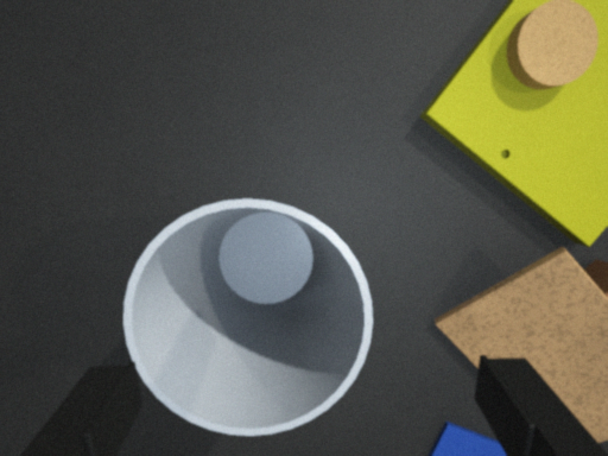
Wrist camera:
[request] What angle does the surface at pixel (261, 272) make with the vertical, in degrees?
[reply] 90°
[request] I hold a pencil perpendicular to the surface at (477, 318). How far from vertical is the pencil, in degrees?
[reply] 23°
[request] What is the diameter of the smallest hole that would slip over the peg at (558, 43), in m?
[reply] 0.044 m
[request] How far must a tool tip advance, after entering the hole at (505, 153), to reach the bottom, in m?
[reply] 0.004 m
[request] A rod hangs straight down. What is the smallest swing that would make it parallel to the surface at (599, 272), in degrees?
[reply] 0°
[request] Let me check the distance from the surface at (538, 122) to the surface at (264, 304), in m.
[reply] 0.196 m
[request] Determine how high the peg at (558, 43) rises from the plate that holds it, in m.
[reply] 0.012 m
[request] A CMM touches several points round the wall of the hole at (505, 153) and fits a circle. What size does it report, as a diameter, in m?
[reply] 0.005 m
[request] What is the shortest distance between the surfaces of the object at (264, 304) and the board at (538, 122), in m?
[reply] 0.093 m
